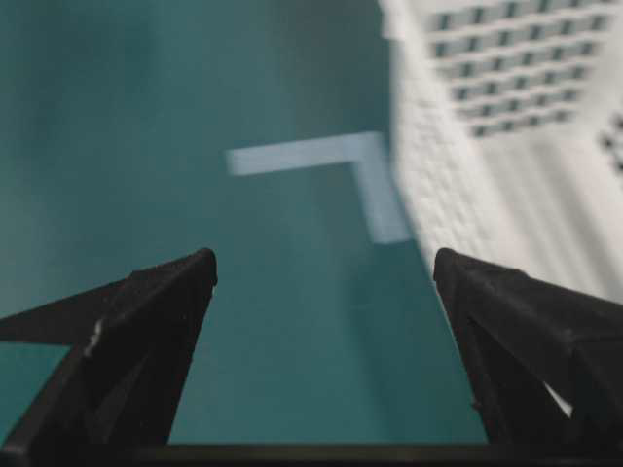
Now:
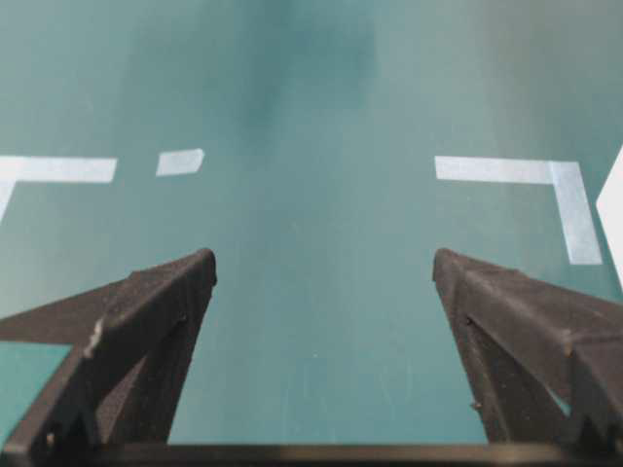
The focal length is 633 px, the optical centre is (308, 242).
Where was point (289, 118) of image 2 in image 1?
[73, 134]
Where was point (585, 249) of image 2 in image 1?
[386, 225]
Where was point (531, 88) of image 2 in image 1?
[326, 58]
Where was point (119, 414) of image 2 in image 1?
on the gripper
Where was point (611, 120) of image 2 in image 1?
hidden
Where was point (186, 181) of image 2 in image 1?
out of view
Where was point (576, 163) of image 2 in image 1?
[371, 137]
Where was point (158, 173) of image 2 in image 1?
out of view
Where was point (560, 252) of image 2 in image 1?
[362, 233]
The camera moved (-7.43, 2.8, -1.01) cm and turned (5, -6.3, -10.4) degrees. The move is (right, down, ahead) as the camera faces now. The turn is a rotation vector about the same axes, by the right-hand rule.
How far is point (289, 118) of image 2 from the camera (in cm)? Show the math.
Match in image 1: (73, 134)
Lens distortion: small
Without the rotation = (73, 134) rotated by (-5, 6.3, 10.4) degrees = (169, 160)
Disparity in x = 169 - 289 = -120 px
Pixels from centre = 169 - 308 = -139 px
Depth = (focal length * move right - pixels from centre * move ahead) / disparity = (633 * (-7.43) - (-139) * (-1.01)) / (-120) = (-4703.19 - 140.39) / (-120) = -4843.58 / (-120) = 40.4 cm
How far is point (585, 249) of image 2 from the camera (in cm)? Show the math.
Match in image 1: (386, 225)
Lens distortion: small
Without the rotation = (386, 225) rotated by (-5, 6.3, 10.4) degrees = (455, 301)
Disparity in x = 455 - 585 = -130 px
Pixels from centre = 455 - 308 = 147 px
Depth = (focal length * move right - pixels from centre * move ahead) / disparity = (633 * (-7.43) - 147 * (-1.01)) / (-130) = (-4703.19 - (-148.47)) / (-130) = -4554.72 / (-130) = 35.0 cm
